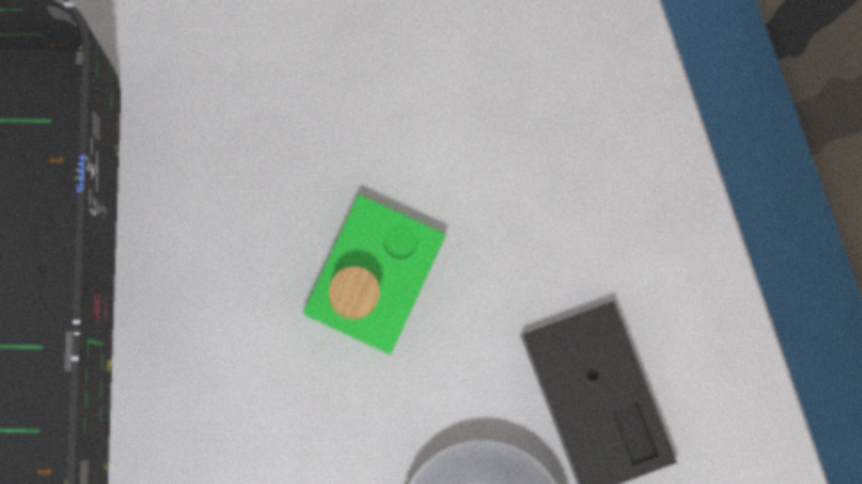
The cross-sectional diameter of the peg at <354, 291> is 1.0 inches.
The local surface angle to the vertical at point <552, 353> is 90°.
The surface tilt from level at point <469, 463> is 49°.
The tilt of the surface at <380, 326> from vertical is 90°.
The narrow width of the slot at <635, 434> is 0.6 inches.
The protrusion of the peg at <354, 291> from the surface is 0.9 inches.
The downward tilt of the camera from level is 82°.
